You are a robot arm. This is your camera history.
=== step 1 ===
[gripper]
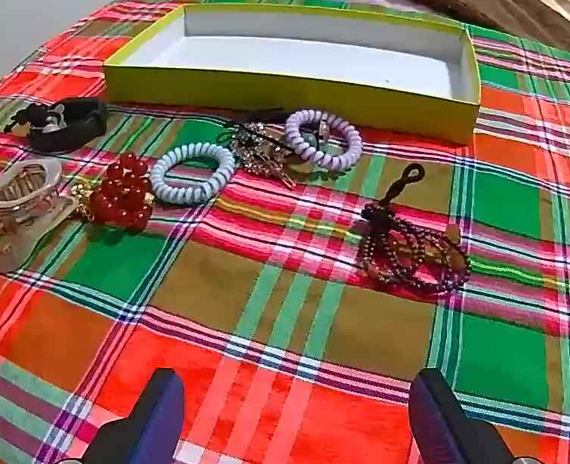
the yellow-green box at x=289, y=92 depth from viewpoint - 30 cm
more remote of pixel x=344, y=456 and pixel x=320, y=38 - pixel x=320, y=38
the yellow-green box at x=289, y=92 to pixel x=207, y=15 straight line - 19 cm
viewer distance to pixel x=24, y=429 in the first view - 16 cm
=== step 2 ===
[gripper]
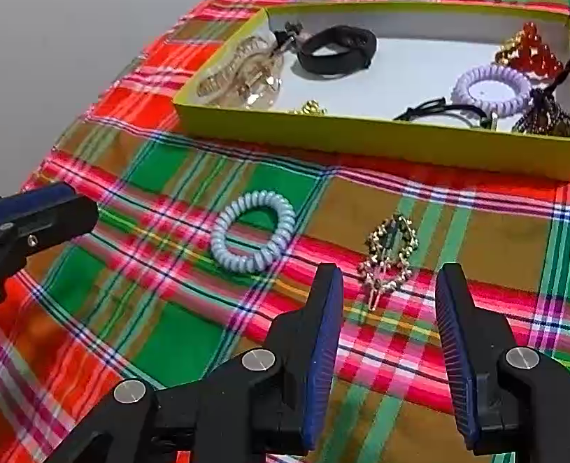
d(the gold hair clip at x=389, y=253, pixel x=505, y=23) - 22 cm
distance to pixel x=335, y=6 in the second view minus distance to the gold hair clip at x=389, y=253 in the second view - 13 cm
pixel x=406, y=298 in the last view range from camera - 20 cm
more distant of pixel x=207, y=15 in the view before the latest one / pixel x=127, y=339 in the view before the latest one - pixel x=207, y=15 in the view before the latest one
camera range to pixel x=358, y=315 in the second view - 20 cm
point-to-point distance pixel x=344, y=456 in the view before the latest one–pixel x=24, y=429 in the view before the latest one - 13 cm
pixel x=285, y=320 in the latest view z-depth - 10 cm
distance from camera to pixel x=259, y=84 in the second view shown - 31 cm
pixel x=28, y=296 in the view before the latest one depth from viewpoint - 21 cm
